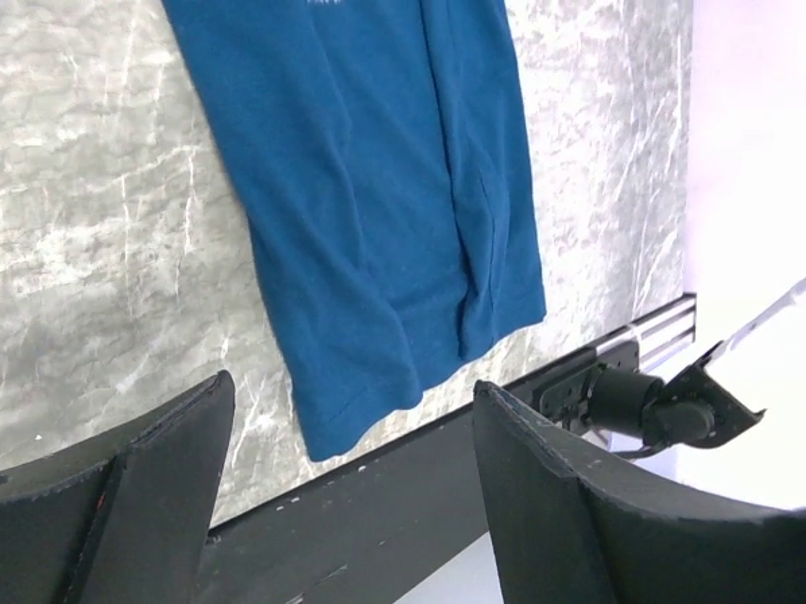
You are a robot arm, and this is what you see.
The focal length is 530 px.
Operator: Holding the gripper still, which way must the marble be shifted, right or left as the camera sees it, to end up at the gripper?
Robot: Right.
Operator: If the gripper needs to retreat from the marble, does it go left or right from the camera's viewpoint?
Robot: Right.
